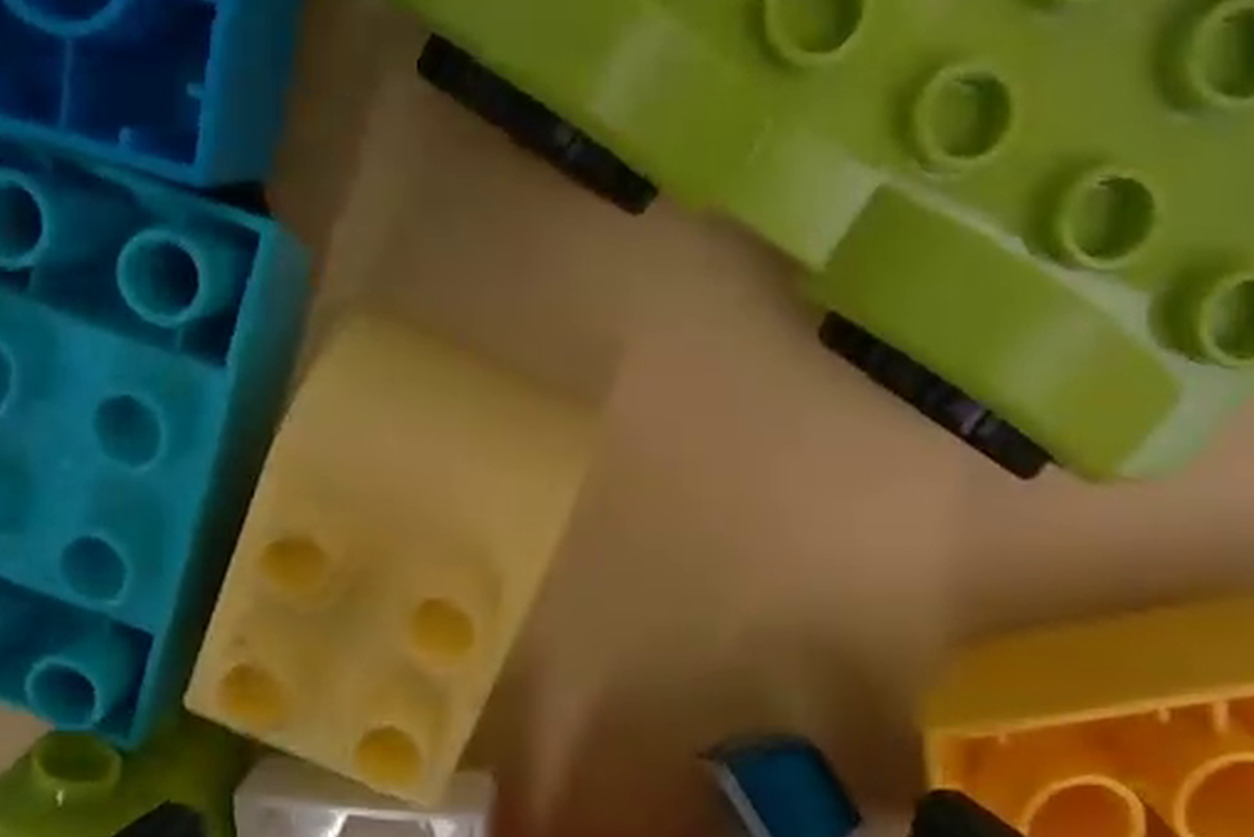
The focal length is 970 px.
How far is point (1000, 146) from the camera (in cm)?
8.7
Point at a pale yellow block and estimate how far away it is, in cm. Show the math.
Pixel: (406, 522)
Endpoints: (299, 756), (475, 361)
Span in pixels = √((475 − 299)² + (756 − 361)²) = 432 px
Actual span ≈ 5.0 cm
Distance = focal length × actual span / span in pixels = 970 × 5.0 / 432 = 11.2 cm
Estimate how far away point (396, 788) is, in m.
0.11
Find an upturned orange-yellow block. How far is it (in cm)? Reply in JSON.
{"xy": [1144, 766], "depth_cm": 11.0}
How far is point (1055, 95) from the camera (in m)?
0.09
